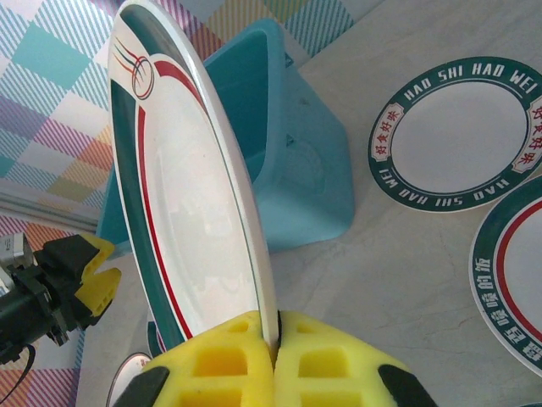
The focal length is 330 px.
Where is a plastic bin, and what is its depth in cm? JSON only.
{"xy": [290, 137], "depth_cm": 30.8}
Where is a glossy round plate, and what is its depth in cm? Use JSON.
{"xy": [195, 203], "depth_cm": 16.1}
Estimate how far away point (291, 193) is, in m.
0.31
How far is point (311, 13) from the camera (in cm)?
51.4
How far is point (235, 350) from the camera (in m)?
0.07
